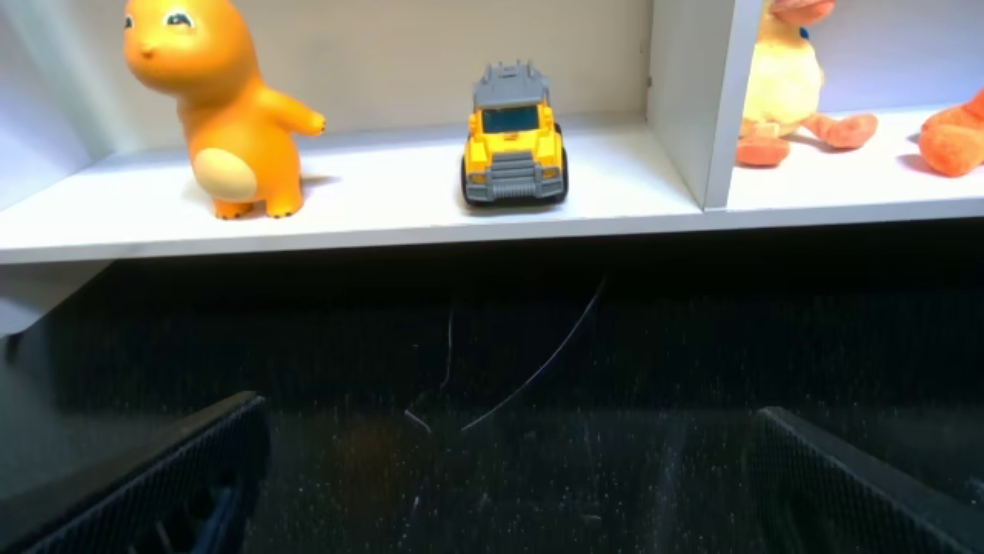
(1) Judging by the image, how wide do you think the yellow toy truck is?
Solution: 5.3 cm
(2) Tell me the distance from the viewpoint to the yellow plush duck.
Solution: 31.6 cm
